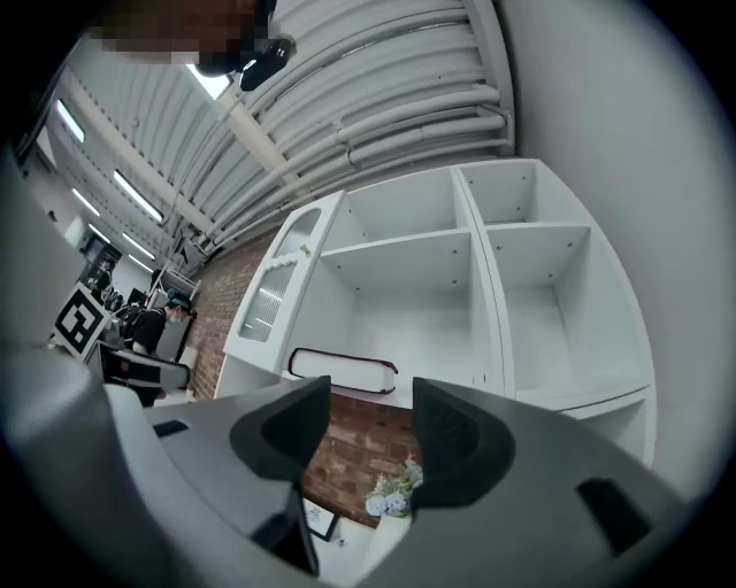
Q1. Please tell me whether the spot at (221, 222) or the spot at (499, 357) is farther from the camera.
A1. spot at (221, 222)

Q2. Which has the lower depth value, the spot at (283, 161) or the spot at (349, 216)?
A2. spot at (349, 216)

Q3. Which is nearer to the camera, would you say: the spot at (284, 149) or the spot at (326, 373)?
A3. spot at (326, 373)

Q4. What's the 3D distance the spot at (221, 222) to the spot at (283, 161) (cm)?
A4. 112.9

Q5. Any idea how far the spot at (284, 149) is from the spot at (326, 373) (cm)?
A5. 197.2

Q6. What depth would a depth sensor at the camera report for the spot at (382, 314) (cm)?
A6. 58.3

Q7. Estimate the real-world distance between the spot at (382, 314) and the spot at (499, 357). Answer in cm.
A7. 40.7

